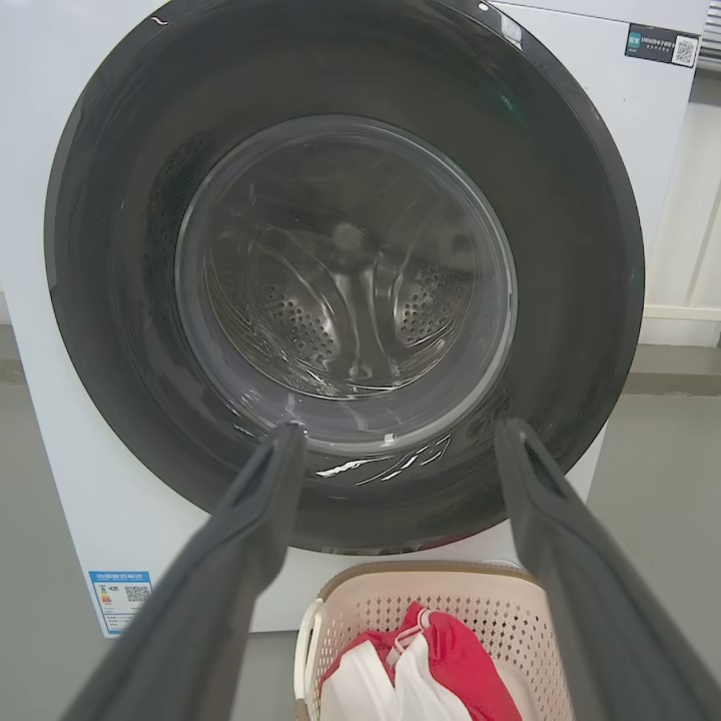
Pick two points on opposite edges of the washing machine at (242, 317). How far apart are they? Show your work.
Real size ≈ 54.6 cm
Edges: (11, 317), (640, 317)
Apparent size = 640 - 11 = 629 px
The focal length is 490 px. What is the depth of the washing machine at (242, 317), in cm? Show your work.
Depth = focal length * real size / apparent size = 490 * 54.6 / 629 = 42.5 cm
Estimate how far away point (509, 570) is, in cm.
59.8
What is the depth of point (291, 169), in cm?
41.4
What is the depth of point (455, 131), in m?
0.39
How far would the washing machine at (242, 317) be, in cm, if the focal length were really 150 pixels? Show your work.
Depth = focal length * real size / apparent size = 150 * 54.6 / 629 = 13.0 cm
